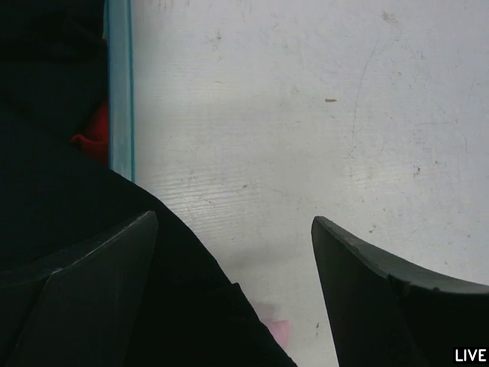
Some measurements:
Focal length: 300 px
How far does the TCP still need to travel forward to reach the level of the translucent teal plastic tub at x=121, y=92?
approx. 7.2 cm
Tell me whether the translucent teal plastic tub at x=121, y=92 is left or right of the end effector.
left
